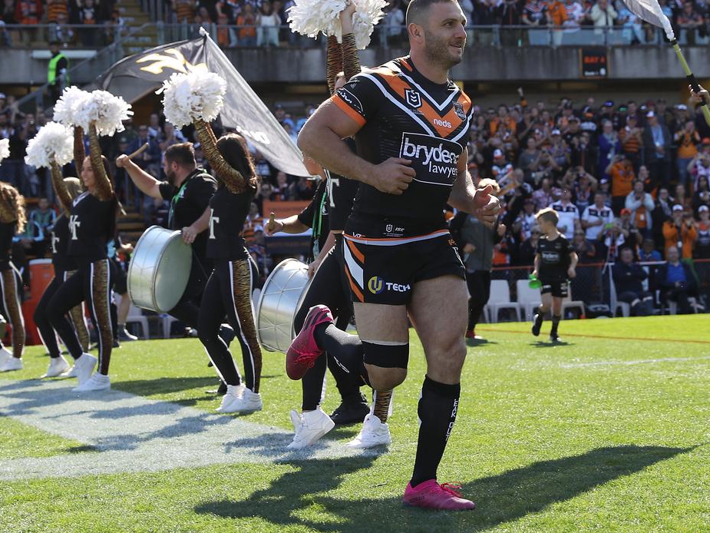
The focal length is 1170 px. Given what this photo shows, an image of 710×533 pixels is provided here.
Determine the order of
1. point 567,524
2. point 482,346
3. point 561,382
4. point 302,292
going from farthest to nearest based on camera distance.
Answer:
point 482,346 → point 561,382 → point 302,292 → point 567,524

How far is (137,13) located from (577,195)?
43.0 ft

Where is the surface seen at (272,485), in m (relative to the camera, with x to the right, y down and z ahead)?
(-0.38, 1.01, 5.40)

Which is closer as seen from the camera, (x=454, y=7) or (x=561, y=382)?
(x=454, y=7)

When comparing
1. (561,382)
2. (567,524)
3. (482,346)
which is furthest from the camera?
(482,346)

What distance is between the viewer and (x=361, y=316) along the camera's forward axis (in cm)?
499

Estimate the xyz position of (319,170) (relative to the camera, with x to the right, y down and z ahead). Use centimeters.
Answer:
(-22, -59, 713)

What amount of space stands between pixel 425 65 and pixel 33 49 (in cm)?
2374

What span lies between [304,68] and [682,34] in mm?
10527

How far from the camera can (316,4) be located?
7.00 metres

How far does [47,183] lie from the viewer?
20462 mm

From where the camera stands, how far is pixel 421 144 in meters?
4.94

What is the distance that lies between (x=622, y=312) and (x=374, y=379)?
1737 cm

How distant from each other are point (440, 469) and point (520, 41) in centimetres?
2559

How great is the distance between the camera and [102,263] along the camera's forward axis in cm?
1054

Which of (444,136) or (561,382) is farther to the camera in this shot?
(561,382)

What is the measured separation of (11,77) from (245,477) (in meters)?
24.1

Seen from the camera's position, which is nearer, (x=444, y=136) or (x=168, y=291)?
(x=444, y=136)

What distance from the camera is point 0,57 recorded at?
90.6ft

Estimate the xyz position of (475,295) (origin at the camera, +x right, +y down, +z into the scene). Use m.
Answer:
(1.68, 0.40, 16.28)

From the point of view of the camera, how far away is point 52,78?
937 inches

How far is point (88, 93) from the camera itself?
1017 cm

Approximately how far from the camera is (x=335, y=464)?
5949 mm
